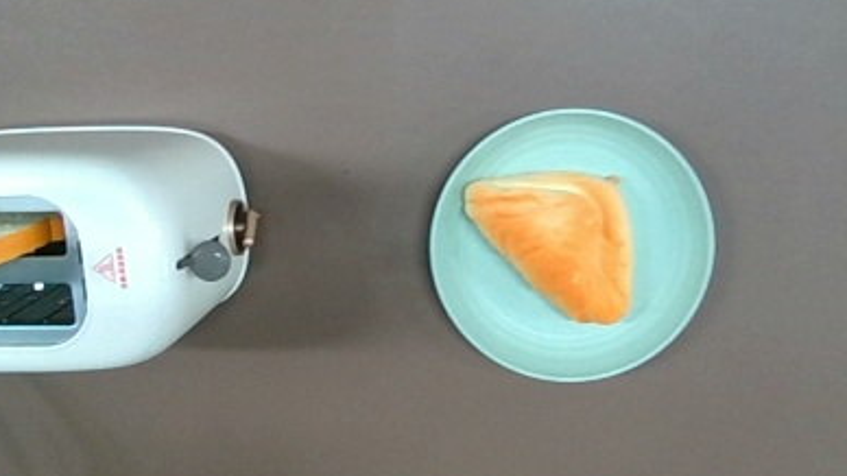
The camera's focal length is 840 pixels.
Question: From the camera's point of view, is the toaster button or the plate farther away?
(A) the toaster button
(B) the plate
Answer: B

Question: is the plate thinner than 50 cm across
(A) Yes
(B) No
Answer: A

